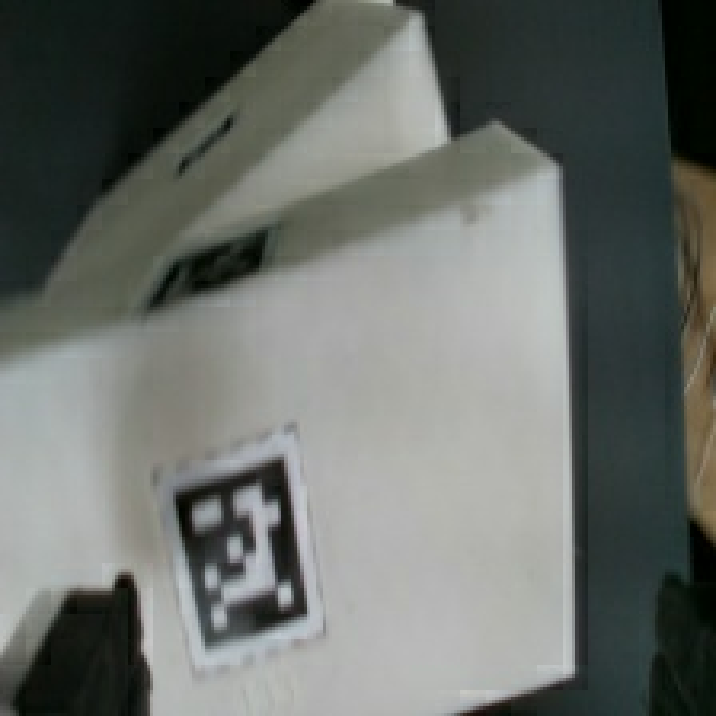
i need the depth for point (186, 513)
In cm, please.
8.8 cm or so.
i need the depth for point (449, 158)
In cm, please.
10.2 cm or so.
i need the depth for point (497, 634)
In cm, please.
9.5 cm or so.
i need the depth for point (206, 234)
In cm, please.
11.5 cm or so.
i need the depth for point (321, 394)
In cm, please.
8.5 cm or so.
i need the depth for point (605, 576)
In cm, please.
34.3 cm or so.
